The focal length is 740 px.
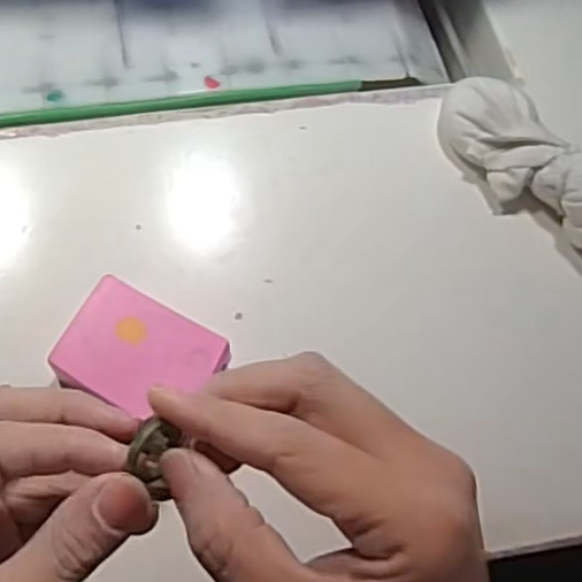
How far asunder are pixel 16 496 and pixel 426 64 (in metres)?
0.371

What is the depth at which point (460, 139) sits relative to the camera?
0.454 m

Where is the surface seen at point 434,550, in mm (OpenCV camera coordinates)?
(35, 65, 218)

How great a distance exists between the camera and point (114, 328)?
0.354 m

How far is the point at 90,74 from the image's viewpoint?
1.381ft

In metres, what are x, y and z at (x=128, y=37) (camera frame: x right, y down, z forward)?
(-0.102, -0.160, 0.437)

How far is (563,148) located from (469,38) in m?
0.140

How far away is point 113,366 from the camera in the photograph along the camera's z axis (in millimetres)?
346

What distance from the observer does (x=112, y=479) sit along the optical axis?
23.0 centimetres

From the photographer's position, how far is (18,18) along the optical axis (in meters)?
0.425

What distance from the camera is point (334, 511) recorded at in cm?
22.3

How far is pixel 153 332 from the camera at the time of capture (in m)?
0.355

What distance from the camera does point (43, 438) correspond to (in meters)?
0.228

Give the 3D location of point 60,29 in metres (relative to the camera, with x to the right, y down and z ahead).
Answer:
(-0.145, -0.165, 0.430)
